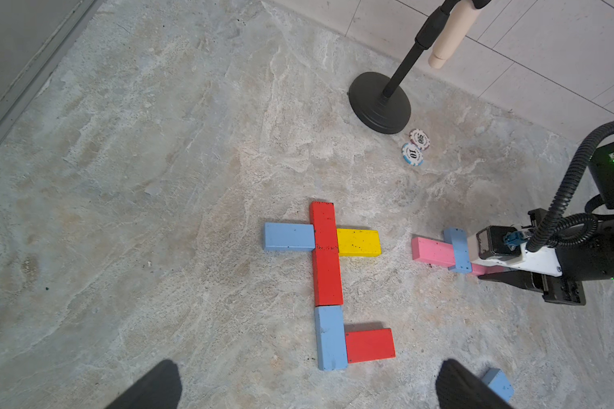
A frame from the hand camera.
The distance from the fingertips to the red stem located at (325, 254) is 23 cm.
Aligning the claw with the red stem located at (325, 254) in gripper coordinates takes 2 cm to the right and 10 cm down.
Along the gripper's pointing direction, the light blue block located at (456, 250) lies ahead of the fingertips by 26 cm.
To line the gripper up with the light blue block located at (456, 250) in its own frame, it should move 21 cm to the right and 13 cm down.
